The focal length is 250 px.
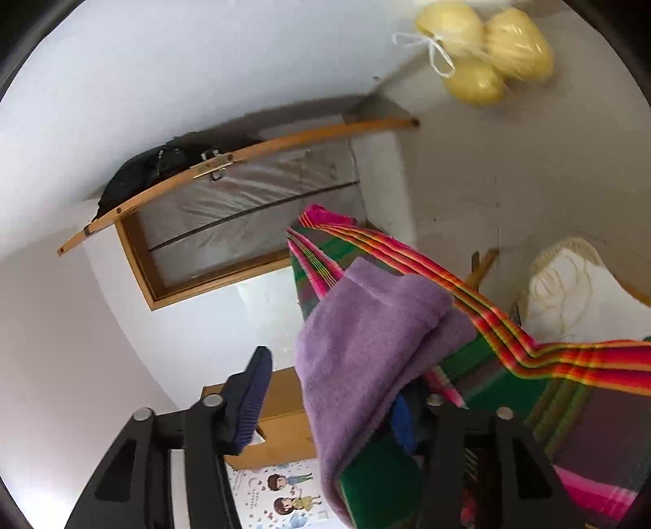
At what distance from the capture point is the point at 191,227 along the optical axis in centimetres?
189.3

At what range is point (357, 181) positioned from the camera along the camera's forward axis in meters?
1.967

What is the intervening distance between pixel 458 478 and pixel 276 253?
1940 millimetres

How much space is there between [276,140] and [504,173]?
0.833m

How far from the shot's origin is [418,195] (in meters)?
1.153

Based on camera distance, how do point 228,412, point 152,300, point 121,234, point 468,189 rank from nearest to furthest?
1. point 228,412
2. point 468,189
3. point 121,234
4. point 152,300

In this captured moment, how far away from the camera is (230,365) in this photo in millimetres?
2182

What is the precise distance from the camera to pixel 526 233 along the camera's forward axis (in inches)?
21.93

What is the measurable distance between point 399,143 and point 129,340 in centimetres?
278.2

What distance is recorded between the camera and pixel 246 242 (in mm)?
2026

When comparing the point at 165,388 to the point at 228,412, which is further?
the point at 165,388

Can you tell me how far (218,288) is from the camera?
1.883 meters

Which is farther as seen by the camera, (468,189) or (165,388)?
(165,388)

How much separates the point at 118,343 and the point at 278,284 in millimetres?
1702

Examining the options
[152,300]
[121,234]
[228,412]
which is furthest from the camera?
[152,300]

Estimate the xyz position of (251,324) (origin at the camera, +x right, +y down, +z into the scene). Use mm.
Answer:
(-612, 331, 2054)

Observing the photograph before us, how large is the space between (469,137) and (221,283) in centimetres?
176.3

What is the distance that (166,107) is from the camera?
592 mm

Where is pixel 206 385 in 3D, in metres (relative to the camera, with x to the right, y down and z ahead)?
(-1.193, 1.017, 2.225)

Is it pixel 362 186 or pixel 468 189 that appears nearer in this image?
pixel 468 189

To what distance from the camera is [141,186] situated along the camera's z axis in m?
0.867

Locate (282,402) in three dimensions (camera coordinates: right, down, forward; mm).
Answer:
(-324, 932, 1829)

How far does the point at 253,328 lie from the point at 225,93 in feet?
5.859
